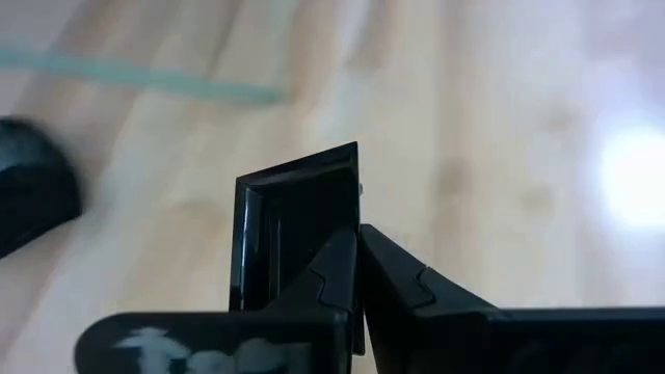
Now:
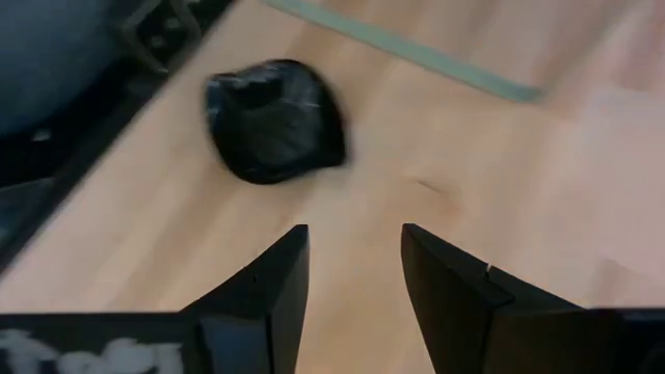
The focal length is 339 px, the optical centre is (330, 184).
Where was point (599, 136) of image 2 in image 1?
[341, 116]
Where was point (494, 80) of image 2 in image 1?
[240, 89]
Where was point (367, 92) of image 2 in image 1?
[113, 132]
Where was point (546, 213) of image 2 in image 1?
hidden
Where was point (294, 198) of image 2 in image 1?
[44, 266]
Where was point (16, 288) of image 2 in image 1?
out of view
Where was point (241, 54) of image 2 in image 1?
out of view
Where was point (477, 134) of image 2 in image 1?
[232, 144]
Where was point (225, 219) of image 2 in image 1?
out of view
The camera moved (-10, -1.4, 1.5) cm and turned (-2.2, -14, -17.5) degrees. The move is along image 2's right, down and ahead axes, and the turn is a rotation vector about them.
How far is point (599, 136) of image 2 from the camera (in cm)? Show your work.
Match in image 1: (341, 116)
Lens distortion: small
With the camera's turn undone = (341, 116) rotated by (2.2, 14, 17.5) degrees = (449, 119)
Parallax in x = 449 - 599 = -150 px
Pixels from centre = 449 - 330 = 119 px
Depth = (focal length × move right - pixels from centre × move ahead) / parallax = (339 × (-10) - 119 × 1.5) / (-150) = (-3390 - 178.5) / (-150) = -3568.5 / (-150) = 23.8 cm
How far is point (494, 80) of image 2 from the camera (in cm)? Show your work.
Match in image 1: (240, 89)
Lens distortion: small
With the camera's turn undone = (240, 89) rotated by (2.2, 14, 17.5) degrees = (357, 67)
Parallax in x = 357 - 494 = -137 px
Pixels from centre = 357 - 330 = 27 px
Depth = (focal length × move right - pixels from centre × move ahead) / parallax = (339 × (-10) - 27 × 1.5) / (-137) = (-3390 - 40.5) / (-137) = -3430.5 / (-137) = 25.0 cm
